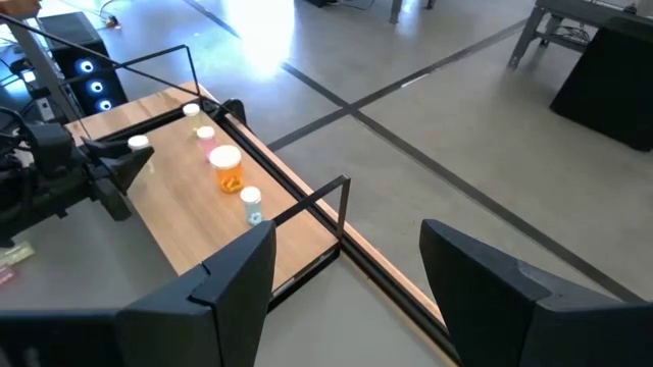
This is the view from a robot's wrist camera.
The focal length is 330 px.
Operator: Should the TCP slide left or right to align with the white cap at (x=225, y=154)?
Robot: left
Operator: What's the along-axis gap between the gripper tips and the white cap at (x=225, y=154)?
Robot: 0.373 m
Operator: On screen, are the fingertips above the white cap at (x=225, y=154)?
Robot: no
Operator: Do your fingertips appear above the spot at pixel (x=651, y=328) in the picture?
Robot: yes
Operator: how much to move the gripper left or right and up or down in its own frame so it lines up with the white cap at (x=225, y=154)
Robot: left: 0.156 m, then down: 0.074 m
